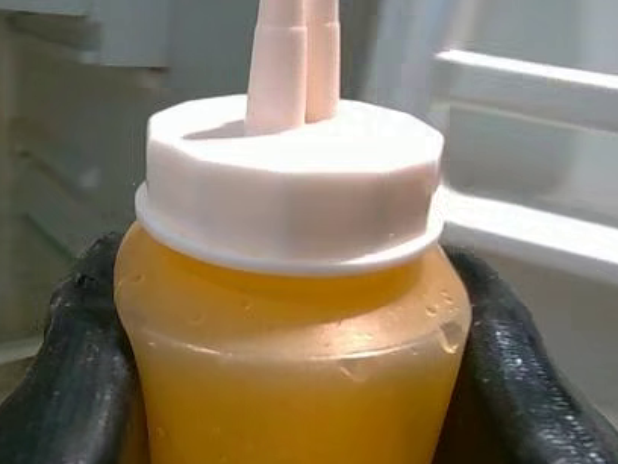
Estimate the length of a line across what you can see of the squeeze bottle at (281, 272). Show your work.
True span ≈ 3.8 cm
Opposite edges: (115, 272), (453, 272)
Span in the image = 453 − 115 = 338 px
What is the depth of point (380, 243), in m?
0.060
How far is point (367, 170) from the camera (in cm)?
5.7
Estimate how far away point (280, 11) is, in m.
0.061
